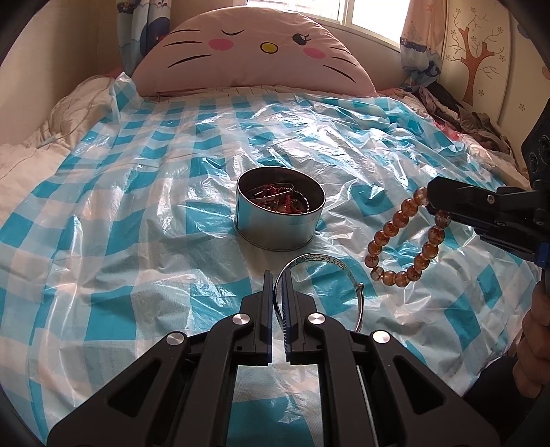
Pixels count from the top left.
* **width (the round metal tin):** 8.7 centimetres
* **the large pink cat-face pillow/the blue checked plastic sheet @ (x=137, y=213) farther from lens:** The large pink cat-face pillow
